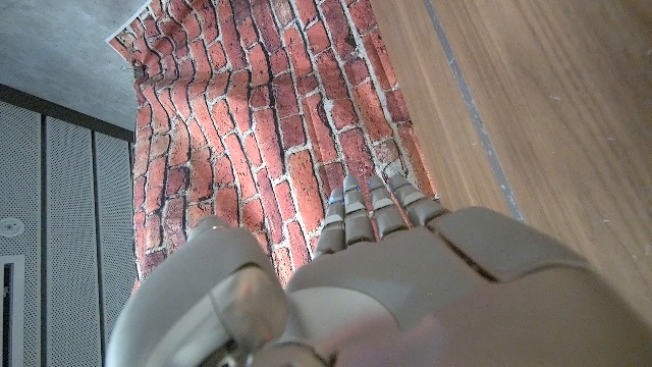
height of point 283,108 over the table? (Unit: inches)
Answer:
11.7 in.
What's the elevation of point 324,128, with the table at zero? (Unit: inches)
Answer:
8.0 in.
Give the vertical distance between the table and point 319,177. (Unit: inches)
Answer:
9.6 in.
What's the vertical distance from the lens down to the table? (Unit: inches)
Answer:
5.6 in.
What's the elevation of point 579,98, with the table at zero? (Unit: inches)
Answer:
0.0 in.
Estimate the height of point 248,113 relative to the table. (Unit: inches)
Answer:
15.6 in.
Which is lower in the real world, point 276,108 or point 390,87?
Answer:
Point 390,87.
